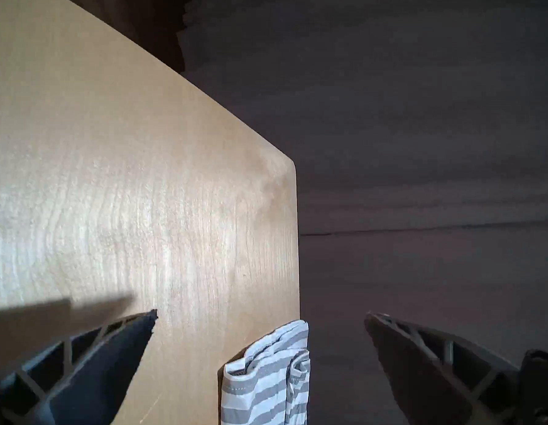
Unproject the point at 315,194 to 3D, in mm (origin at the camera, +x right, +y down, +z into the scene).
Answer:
(147, -66, 1045)

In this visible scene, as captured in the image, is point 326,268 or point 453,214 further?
point 326,268

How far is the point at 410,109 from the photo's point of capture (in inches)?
37.64

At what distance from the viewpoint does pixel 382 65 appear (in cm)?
100.7

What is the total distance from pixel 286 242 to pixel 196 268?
0.702 feet

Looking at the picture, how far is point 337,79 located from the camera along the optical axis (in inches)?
41.85

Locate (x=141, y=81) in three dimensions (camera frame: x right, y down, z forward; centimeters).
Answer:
(-9.3, -9.3, 20.4)

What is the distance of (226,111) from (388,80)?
0.881 m

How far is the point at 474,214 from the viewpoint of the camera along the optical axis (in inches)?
33.43

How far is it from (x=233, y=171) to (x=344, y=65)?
936mm

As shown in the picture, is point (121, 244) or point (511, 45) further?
point (511, 45)

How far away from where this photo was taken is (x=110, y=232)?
6.79 inches

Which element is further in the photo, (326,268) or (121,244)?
(326,268)

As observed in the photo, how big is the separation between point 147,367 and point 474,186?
3.220ft

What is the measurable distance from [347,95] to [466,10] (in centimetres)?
51.9

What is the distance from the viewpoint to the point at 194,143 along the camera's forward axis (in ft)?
0.841

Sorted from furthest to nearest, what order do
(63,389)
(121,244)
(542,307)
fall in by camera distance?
(542,307) → (121,244) → (63,389)

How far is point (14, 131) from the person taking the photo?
0.405 feet

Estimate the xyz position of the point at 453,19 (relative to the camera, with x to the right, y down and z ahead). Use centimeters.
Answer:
(61.5, -66.8, 92.8)

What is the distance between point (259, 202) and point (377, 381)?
32.76 inches

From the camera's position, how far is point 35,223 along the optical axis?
0.431 ft

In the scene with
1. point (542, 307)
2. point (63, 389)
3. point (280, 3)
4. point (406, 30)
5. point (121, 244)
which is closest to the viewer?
point (63, 389)

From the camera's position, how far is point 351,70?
3.435 ft
